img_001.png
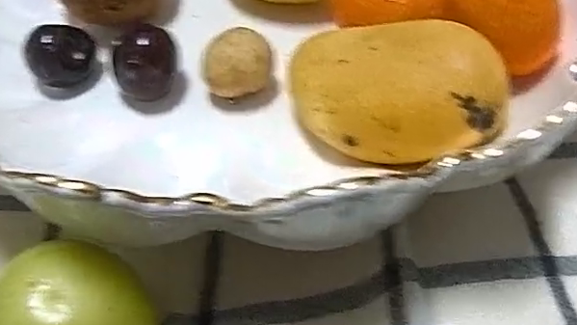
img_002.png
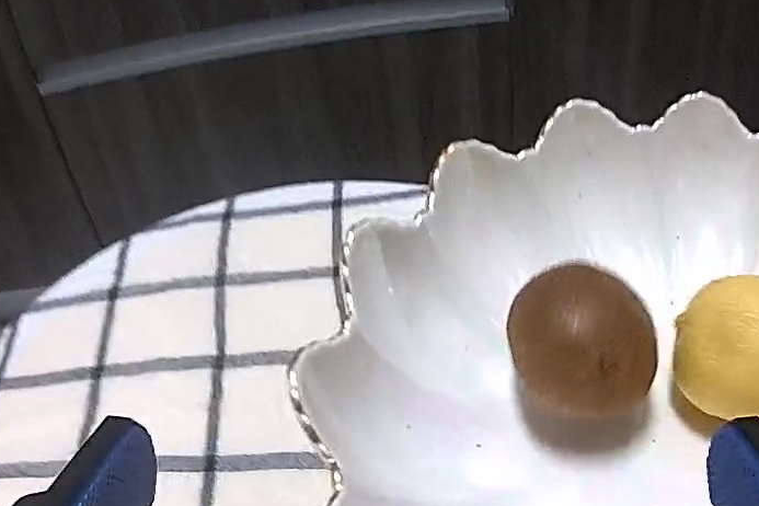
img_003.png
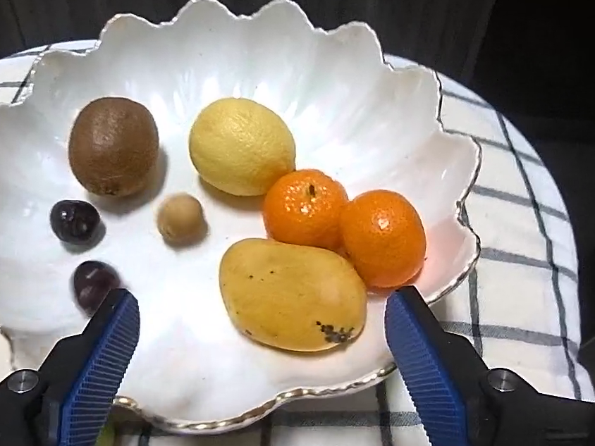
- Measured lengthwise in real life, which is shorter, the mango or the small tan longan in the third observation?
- The small tan longan.
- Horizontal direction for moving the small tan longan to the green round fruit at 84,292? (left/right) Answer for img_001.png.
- Left.
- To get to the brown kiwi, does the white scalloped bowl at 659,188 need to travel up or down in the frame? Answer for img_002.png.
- Down.
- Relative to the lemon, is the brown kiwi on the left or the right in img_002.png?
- Left.
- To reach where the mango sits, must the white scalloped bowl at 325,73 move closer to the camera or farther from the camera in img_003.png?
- Closer.
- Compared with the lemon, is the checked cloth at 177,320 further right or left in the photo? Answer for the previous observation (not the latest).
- Left.
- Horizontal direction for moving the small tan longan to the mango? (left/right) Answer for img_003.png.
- Right.
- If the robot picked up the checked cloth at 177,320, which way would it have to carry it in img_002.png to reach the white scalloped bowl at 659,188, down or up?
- Up.
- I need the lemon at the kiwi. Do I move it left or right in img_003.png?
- Left.
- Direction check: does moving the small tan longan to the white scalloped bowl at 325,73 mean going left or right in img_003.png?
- Right.
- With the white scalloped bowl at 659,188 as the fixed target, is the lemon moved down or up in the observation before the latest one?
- Up.
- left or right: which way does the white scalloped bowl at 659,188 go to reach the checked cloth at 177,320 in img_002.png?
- Left.
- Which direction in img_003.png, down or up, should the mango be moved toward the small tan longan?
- Up.
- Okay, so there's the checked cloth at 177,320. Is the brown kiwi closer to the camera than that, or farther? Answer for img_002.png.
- Closer.
